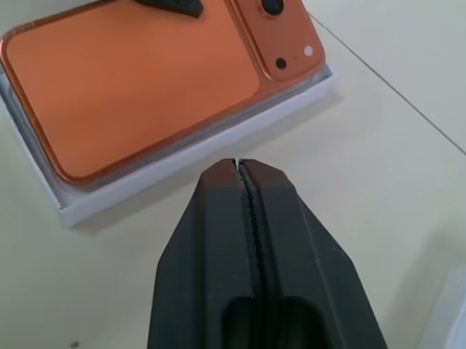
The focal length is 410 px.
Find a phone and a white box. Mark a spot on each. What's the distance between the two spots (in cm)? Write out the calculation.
Phone: pixel (115, 77), depth ≈ 18.7 cm
White box: pixel (75, 203), depth ≈ 18.3 cm
Gap in the image plane ≈ 5.9 cm
Depth gap = 18.7 - 18.3 = 0.4 cm
Distance = √(gap in the image plane² + depth gap²) = √(5.9² + 0.4²) = 5.9 cm
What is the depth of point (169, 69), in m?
0.196
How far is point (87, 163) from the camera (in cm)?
18.1
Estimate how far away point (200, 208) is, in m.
0.075
